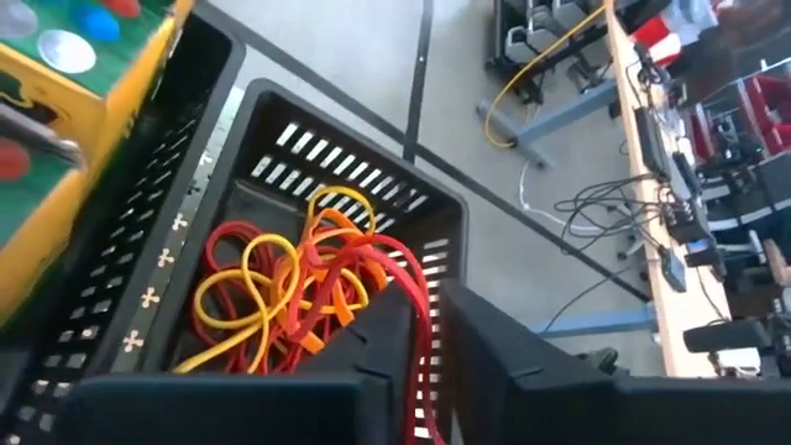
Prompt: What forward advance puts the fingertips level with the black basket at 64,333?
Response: About 0.7 cm

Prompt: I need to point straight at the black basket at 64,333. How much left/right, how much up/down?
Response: Left: 11.3 cm, then down: 1.9 cm

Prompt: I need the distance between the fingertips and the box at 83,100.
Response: About 8.5 cm

